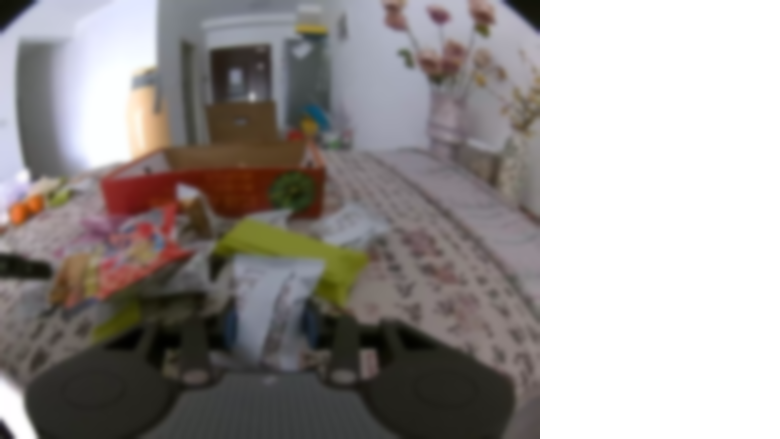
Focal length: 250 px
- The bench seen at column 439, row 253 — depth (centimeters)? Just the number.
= 24.4
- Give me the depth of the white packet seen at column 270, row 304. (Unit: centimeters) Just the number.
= 11.5
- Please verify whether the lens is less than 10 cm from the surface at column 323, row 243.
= No.
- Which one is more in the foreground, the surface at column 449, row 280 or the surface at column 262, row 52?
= surface at column 449, row 280
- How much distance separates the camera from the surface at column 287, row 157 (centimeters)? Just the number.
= 48.9
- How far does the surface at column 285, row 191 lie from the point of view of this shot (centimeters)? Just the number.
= 30.0
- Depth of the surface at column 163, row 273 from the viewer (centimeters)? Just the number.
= 14.3
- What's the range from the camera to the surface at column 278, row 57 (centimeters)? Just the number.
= 372.7
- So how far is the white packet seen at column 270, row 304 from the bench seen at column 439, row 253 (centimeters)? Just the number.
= 23.4
